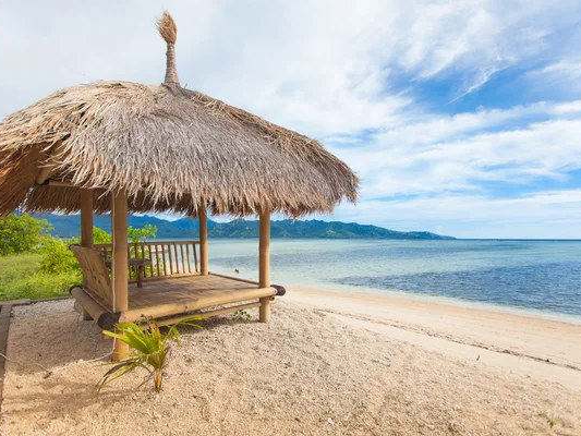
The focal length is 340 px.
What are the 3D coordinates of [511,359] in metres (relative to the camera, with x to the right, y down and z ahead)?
(3.02, 1.93, 4.76)

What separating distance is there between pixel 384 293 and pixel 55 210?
9919 mm

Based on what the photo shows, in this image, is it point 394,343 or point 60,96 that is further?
point 394,343

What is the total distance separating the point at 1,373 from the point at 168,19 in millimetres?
4858

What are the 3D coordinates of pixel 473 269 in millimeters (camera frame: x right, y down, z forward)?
(11274, 3194, 21362)

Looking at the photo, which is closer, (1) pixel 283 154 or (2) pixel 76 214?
(1) pixel 283 154

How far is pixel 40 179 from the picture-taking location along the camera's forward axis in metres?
4.01

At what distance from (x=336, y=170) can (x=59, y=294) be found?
5864 millimetres

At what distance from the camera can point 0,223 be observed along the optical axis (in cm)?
1131

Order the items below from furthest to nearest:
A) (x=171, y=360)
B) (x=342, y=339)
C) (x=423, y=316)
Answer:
(x=423, y=316) → (x=342, y=339) → (x=171, y=360)

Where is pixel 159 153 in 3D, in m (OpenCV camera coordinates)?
(-1.29, -0.64, 3.31)

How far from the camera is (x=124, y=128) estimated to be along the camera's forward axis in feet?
10.7

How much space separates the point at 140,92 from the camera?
157 inches

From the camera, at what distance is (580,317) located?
886 cm

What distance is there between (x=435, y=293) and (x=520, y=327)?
485 centimetres

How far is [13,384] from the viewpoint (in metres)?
2.75

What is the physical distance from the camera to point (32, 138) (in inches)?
109

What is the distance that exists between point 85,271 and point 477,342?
5.96 metres

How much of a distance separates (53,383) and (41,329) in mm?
1857

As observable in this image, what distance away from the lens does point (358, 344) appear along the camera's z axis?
13.3ft

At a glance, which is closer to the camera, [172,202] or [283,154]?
[283,154]

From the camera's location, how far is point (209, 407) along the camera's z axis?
2501mm

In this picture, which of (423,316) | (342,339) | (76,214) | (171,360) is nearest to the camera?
(171,360)
